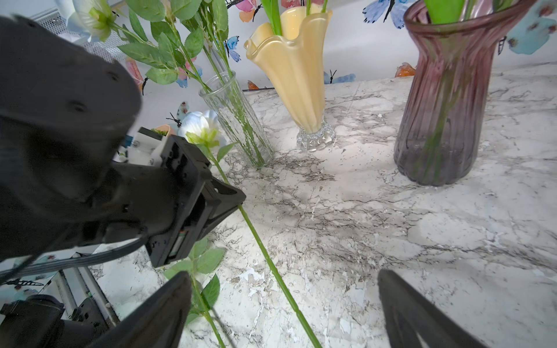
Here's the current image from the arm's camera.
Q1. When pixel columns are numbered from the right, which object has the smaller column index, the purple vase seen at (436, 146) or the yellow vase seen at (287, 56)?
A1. The purple vase.

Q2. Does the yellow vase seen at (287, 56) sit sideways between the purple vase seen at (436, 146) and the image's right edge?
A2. No.

